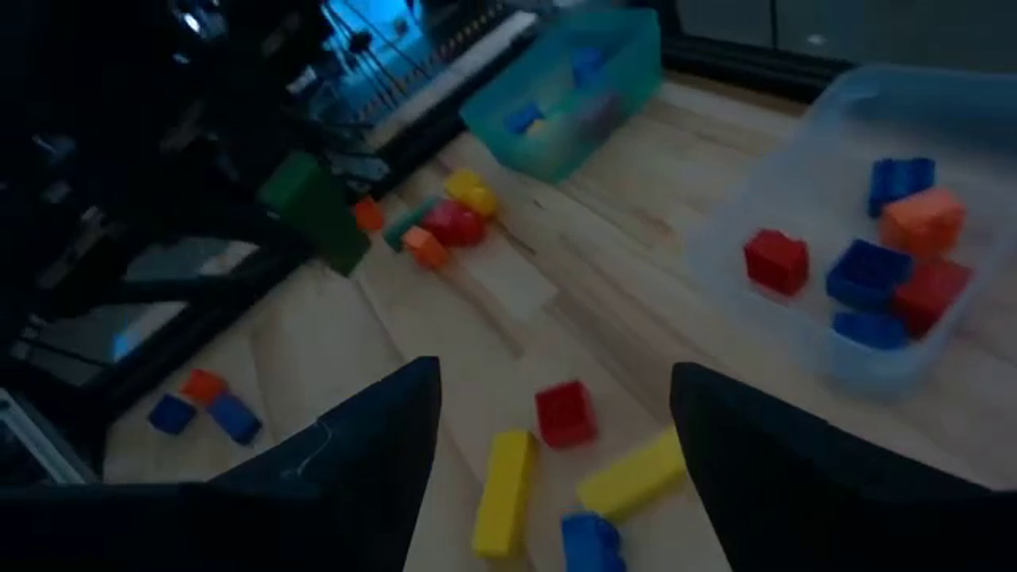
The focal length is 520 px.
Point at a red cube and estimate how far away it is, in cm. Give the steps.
Position in the image: (564, 412)
Edge pixels: (558, 383), (572, 446)
Size in pixels = √((572 - 558)² + (446 - 383)²) = 65 px
Real size ≈ 4.0 cm
Distance from the camera = focal length × real size / size in pixels = 520 × 4.0 / 65 = 32.0 cm
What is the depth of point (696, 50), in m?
0.502
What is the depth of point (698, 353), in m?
0.330
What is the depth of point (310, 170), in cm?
20.0
